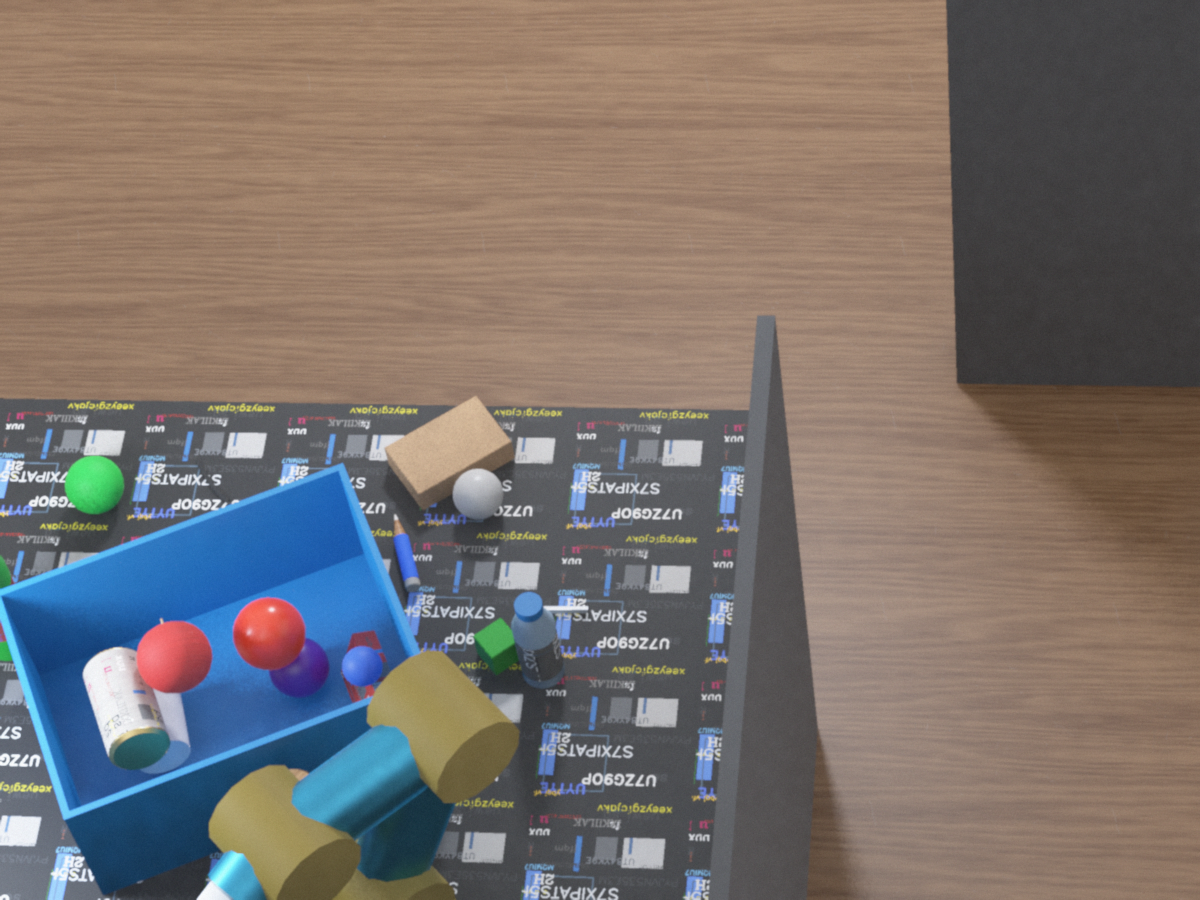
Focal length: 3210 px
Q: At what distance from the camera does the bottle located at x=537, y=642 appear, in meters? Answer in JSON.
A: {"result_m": 3.42}
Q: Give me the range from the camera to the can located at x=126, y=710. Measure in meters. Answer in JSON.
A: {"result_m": 3.35}
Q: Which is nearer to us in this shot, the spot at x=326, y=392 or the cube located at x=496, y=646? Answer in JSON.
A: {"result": "cube located at x=496, y=646"}
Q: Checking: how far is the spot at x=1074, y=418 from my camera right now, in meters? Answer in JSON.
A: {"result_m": 4.53}
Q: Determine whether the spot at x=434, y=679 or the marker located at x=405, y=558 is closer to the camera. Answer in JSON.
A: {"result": "spot at x=434, y=679"}
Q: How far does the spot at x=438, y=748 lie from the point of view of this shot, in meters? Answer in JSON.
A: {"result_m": 3.06}
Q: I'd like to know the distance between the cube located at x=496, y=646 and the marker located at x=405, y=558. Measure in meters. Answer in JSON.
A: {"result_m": 0.17}
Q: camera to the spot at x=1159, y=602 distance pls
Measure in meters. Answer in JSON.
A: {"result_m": 4.34}
